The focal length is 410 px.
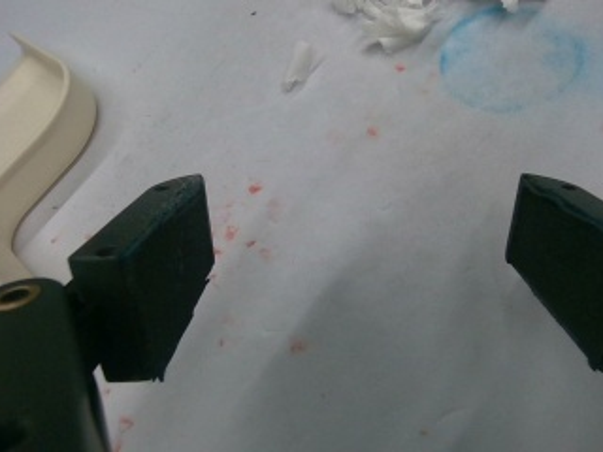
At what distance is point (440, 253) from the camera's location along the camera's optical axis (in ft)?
0.37

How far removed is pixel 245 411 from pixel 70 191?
0.12 metres

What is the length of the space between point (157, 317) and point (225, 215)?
69mm

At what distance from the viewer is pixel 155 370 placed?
0.260 ft

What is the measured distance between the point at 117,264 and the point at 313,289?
6.3 centimetres

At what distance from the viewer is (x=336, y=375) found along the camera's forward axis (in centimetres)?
10.9

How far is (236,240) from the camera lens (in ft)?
0.46

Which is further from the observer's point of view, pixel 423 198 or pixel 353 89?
pixel 353 89

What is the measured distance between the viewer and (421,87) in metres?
0.14

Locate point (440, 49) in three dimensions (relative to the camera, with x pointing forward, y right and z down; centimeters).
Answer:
(14.4, 5.0, -6.4)

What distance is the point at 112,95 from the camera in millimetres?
203

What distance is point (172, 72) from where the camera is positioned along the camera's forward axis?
194mm

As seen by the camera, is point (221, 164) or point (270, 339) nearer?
point (270, 339)

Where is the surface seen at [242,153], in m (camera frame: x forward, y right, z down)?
(0.156, -0.022, -0.027)

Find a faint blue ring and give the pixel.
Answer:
[511,59]

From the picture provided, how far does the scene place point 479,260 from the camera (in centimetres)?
10.8

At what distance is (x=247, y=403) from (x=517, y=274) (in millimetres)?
81

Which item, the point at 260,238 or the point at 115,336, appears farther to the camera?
the point at 260,238
